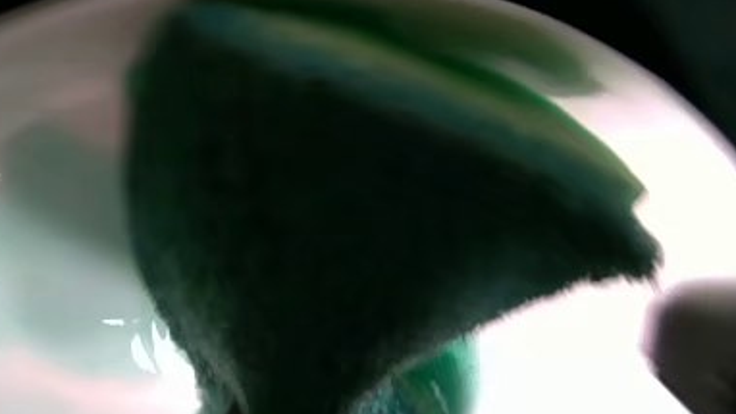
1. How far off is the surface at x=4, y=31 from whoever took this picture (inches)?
3.3 in
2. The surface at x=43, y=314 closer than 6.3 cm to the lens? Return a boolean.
False
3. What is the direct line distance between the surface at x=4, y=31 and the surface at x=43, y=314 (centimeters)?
4.7 cm
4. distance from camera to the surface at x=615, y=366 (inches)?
5.3 in
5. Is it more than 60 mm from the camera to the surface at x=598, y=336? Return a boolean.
True
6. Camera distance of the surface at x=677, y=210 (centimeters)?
12.9 cm
